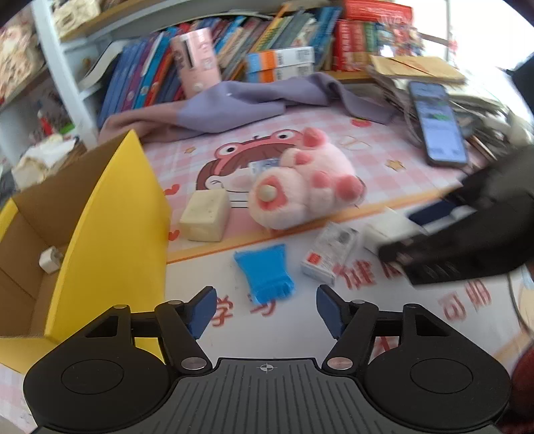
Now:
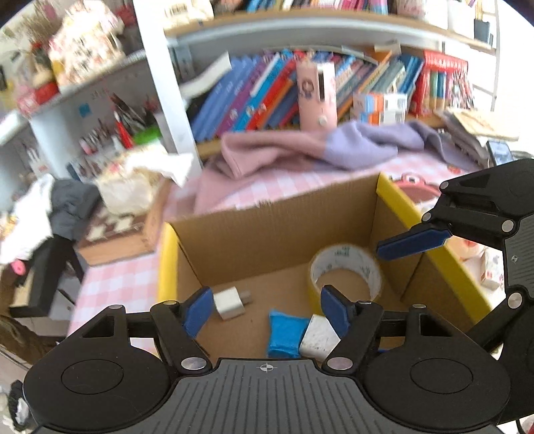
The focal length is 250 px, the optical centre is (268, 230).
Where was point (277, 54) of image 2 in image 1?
[162, 32]
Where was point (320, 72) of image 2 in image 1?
[185, 40]
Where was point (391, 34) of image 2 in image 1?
out of view
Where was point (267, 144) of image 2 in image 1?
[134, 120]
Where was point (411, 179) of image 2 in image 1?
[283, 135]
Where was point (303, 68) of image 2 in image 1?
[174, 40]
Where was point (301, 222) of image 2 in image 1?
[79, 189]
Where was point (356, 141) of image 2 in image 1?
[217, 102]
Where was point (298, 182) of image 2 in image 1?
[159, 153]
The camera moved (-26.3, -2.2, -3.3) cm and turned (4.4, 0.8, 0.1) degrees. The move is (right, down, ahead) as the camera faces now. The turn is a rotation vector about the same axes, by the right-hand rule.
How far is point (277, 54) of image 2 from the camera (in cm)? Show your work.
Same point in image 1: (162, 32)
Lens distortion: too large to triangulate
Depth ≈ 44.9 cm
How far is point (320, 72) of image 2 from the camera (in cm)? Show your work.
Same point in image 1: (185, 40)
Lens distortion: too large to triangulate
Depth ≈ 40.7 cm
